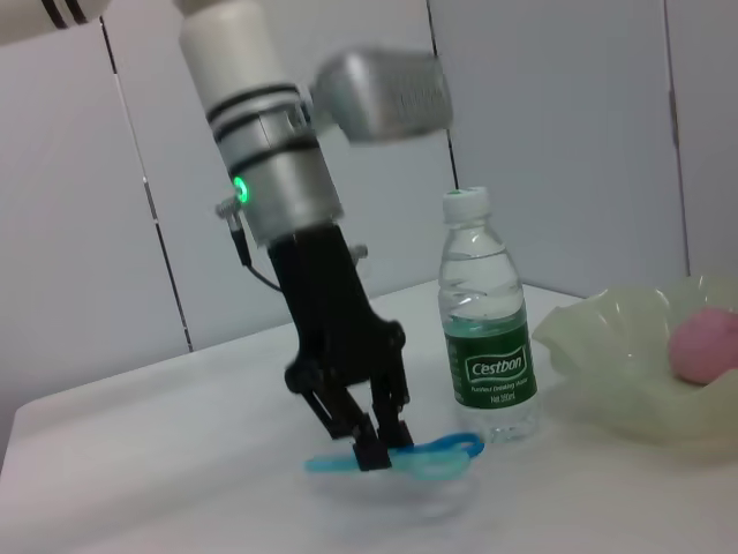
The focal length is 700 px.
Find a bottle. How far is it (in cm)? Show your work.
Pixel: (487, 324)
Endpoints: (462, 191), (505, 437)
Apparent size = sqrt((505 - 462)^2 + (437 - 191)^2) = 250 px
True size: about 17.6 cm
Depth = focal length * true size / apparent size = 700 * 17.6 / 250 = 49.3 cm
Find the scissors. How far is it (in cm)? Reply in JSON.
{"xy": [415, 456], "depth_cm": 39.3}
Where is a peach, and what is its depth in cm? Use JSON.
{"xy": [703, 347], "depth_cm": 50.9}
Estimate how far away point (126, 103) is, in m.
0.802
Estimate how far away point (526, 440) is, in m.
0.496
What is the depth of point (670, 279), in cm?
65.5
